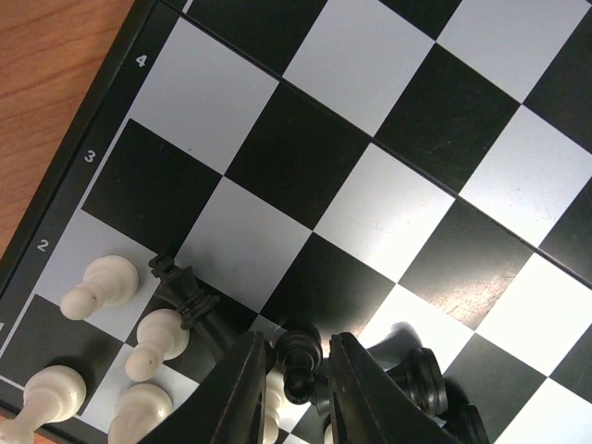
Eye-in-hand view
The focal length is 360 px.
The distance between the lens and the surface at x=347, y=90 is 104 mm.
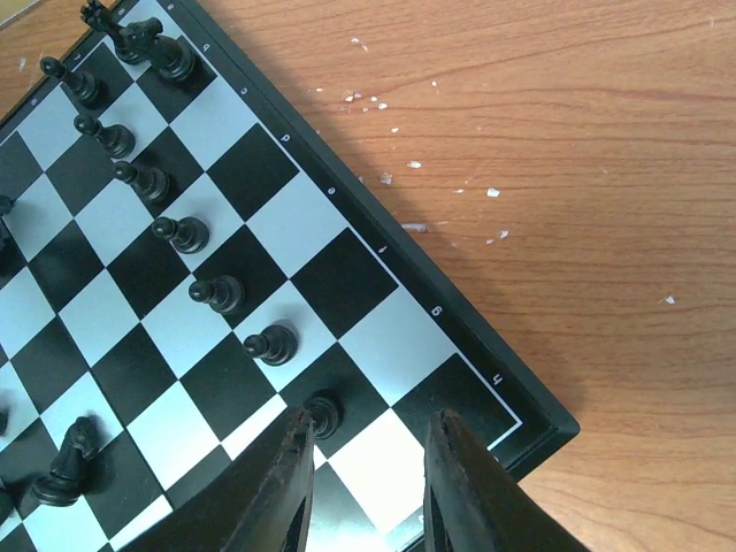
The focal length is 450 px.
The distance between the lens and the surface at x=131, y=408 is 188 mm.
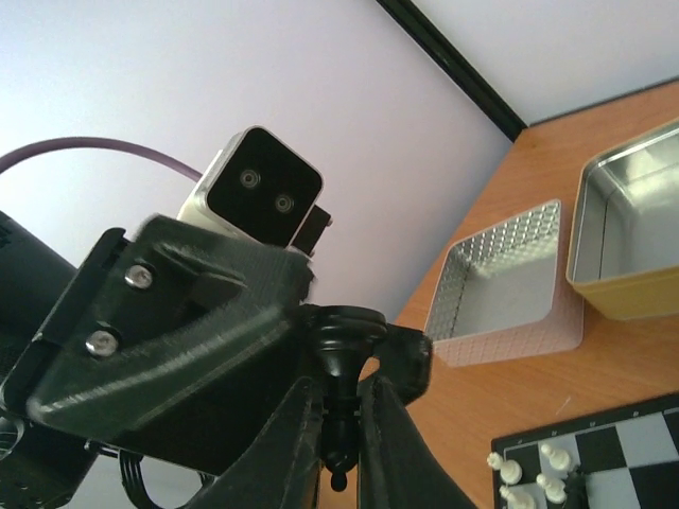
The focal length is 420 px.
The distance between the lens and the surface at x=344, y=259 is 717 mm.
